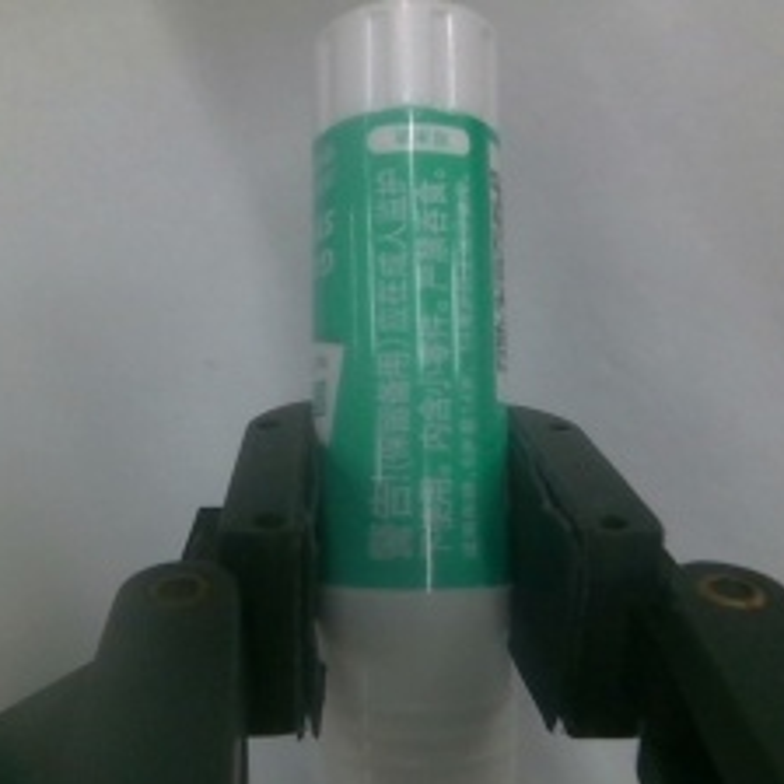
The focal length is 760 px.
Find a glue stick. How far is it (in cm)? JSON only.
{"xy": [407, 278], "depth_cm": 7.7}
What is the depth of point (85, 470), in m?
0.152
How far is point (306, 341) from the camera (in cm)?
15.2
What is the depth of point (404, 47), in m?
0.078
